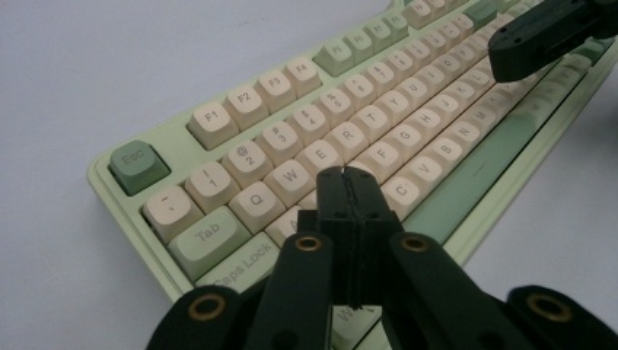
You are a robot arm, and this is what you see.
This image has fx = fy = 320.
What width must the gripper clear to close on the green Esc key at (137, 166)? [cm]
About 1.8 centimetres.

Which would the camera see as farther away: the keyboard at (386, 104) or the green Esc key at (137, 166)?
The keyboard.

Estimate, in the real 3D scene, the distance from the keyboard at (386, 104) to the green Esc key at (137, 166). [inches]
About 4.9 inches.

